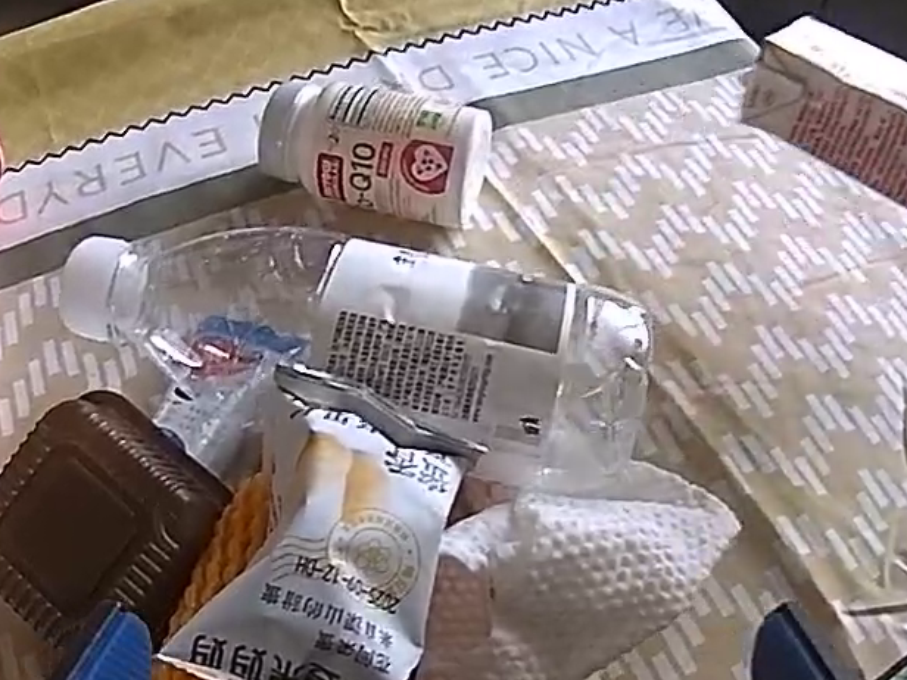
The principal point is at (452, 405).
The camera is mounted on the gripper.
How many meters is the small white bottle from the camera along each axis? The axes are x right, y down, z forward; give signed x, y, z.
(-0.025, -0.081, 0.313)
